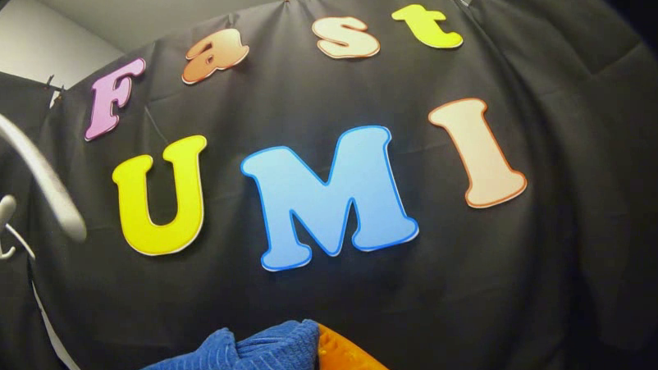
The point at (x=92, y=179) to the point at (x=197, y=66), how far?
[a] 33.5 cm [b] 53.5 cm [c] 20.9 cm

[b] 53.5 cm

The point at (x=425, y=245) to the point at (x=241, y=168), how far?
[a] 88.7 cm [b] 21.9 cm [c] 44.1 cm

[c] 44.1 cm

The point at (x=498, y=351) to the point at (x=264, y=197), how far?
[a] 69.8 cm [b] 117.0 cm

[a] 69.8 cm

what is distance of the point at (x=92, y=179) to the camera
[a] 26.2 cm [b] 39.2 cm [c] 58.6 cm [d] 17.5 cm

[c] 58.6 cm

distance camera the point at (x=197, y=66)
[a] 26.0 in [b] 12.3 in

[a] 26.0 in

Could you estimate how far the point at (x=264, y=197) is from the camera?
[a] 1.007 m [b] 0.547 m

[b] 0.547 m

